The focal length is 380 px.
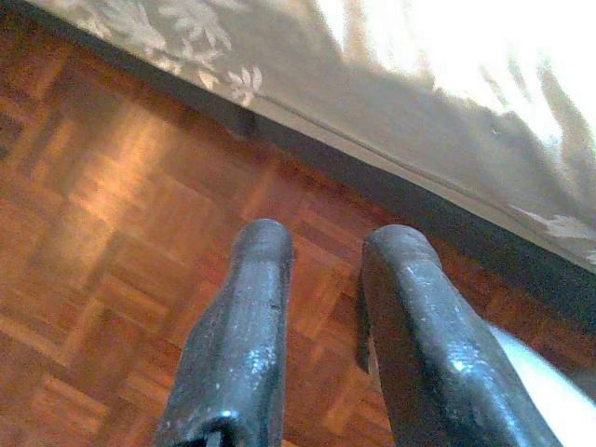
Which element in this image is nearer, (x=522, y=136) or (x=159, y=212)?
(x=522, y=136)

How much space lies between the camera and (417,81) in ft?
0.947

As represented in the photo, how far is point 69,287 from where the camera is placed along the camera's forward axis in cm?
67.0

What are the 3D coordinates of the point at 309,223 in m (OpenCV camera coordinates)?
(0.021, 0.000, 0.689)

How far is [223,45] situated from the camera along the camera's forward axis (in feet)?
1.217

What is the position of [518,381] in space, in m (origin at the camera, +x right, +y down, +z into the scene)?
(0.034, 0.024, 0.057)

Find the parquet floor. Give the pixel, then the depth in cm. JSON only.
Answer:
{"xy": [102, 224], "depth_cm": 67.4}

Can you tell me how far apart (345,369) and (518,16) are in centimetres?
61.1

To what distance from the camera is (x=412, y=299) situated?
0.220 feet

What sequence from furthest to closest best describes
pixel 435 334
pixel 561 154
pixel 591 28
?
1. pixel 561 154
2. pixel 591 28
3. pixel 435 334

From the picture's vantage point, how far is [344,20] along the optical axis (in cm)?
27.3

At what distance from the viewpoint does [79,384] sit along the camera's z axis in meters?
0.671

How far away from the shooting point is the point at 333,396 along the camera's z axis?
69.6cm

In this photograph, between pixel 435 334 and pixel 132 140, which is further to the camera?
pixel 132 140

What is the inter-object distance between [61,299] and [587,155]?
0.774 m

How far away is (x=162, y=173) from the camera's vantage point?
67.5 centimetres

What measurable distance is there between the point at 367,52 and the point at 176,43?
230 mm

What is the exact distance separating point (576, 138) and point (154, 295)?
2.121ft
